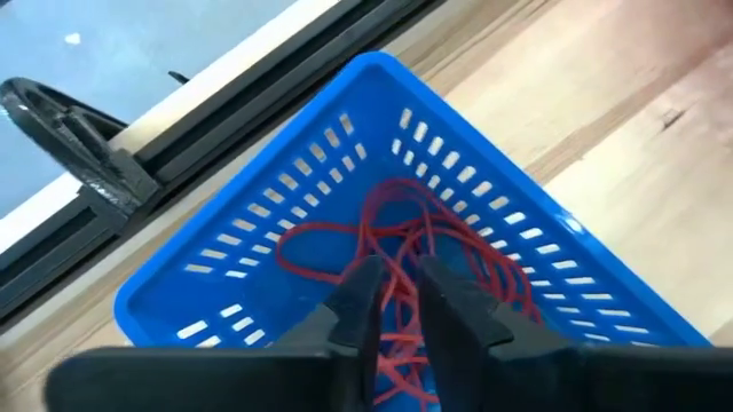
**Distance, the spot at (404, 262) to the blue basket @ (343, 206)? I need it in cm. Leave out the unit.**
3.5

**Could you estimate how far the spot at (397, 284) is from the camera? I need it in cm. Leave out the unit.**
15.2

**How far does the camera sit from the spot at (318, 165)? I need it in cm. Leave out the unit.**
13.2

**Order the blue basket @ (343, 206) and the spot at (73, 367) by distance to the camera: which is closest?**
spot at (73, 367)

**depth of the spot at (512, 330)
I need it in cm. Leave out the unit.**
6.3

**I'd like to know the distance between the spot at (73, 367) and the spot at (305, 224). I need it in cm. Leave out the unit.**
12.0

